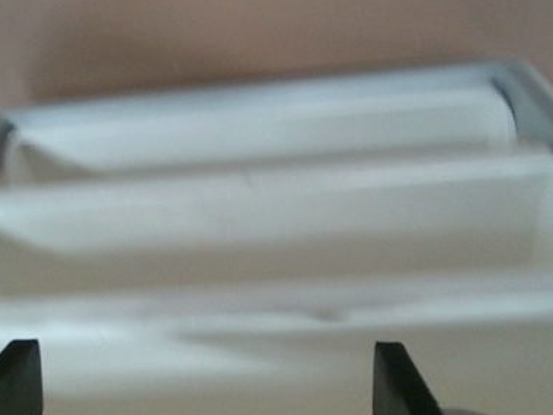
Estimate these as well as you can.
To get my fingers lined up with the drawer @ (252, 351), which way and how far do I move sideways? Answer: 1.3 centimeters to the right
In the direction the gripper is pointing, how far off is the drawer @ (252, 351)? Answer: 1.4 centimeters
